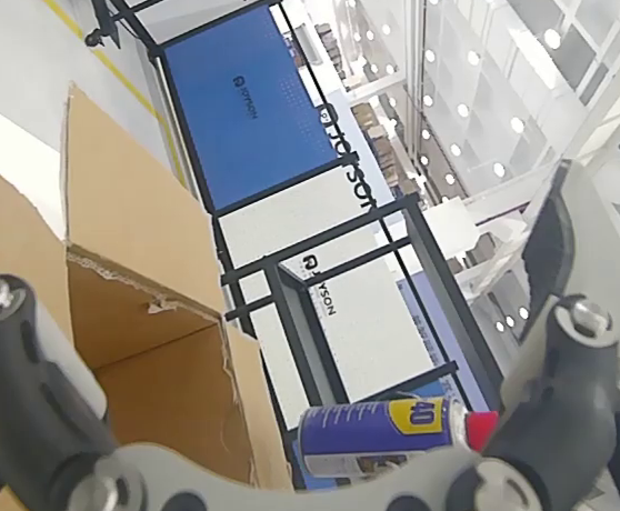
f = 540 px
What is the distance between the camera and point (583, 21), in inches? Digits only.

286.1

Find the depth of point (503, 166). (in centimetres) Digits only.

812.5

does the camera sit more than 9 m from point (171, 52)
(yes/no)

No.

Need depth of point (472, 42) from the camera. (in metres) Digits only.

7.504

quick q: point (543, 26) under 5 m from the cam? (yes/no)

No.

